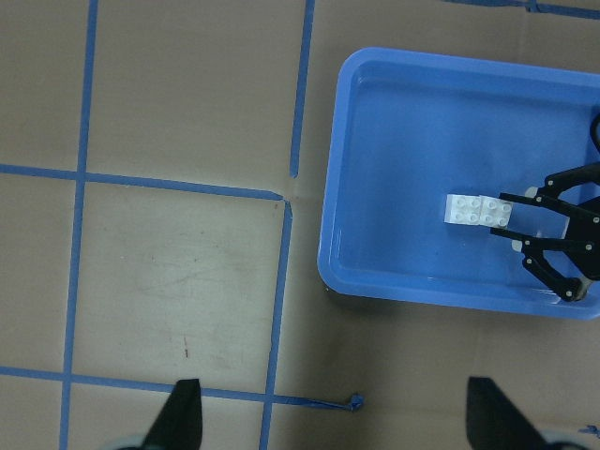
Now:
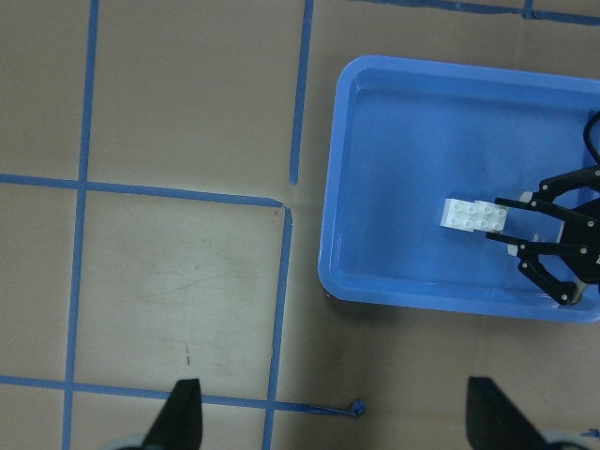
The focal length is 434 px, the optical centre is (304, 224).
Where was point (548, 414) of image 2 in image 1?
[546, 410]
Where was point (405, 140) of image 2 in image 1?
[407, 133]
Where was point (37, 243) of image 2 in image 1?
[36, 234]
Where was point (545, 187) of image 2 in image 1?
[550, 182]
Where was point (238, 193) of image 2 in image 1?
[238, 186]
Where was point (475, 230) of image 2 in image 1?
[479, 225]
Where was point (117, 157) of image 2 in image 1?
[116, 148]
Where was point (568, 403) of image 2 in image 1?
[566, 399]
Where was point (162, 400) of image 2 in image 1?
[161, 395]
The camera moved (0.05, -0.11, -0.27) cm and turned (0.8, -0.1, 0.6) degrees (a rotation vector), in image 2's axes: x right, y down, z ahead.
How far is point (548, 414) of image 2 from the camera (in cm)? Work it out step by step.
Same point in image 1: (546, 410)
Lens distortion: small
With the camera's turn undone = (546, 410) rotated by (-0.8, 0.1, -0.6) degrees = (550, 415)
Disparity in x = 550 − 548 = 2 px, too small to triangulate
Depth ≈ 51.9 cm
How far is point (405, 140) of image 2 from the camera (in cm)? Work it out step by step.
Same point in image 1: (407, 133)
Lens distortion: small
With the camera's turn undone = (407, 133) rotated by (-0.8, 0.1, -0.6) degrees = (407, 138)
Disparity in x = 407 − 405 = 2 px, too small to triangulate
Depth ≈ 49.6 cm
